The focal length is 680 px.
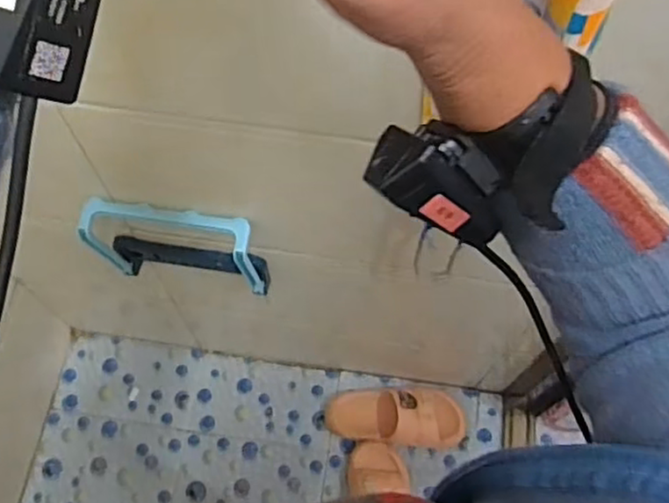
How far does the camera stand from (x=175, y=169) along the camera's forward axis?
0.808 metres

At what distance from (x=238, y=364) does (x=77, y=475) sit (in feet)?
1.281

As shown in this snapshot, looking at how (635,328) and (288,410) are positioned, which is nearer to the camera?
(635,328)

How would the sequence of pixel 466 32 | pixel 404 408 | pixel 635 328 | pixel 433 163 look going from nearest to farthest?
pixel 466 32 → pixel 433 163 → pixel 635 328 → pixel 404 408

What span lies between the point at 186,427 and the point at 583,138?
1292 mm

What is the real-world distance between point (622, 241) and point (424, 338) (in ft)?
3.931

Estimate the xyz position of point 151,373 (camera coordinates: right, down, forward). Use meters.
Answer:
(-0.396, 0.263, 1.477)

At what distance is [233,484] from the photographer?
1.384 meters

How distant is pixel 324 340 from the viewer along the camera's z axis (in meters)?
1.463

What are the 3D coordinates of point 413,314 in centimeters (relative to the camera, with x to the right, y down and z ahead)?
(17.1, 13.6, 148.3)

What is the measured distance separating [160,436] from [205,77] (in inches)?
38.93

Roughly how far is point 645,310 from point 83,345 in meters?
1.376

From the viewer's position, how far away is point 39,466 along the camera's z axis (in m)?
1.398

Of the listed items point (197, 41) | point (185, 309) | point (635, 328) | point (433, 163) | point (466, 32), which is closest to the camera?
point (466, 32)

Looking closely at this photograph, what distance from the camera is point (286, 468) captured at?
55.40 inches

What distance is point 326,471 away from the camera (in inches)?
55.24

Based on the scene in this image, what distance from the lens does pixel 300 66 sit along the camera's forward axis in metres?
0.644

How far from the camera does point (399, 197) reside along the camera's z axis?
29.9 centimetres

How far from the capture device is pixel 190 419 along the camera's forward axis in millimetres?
1441

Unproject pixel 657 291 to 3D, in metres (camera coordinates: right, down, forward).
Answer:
(0.149, 0.018, 0.315)

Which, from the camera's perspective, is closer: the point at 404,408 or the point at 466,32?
the point at 466,32

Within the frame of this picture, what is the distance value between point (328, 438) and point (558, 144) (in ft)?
4.028

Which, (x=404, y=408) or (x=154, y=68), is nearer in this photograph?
(x=154, y=68)
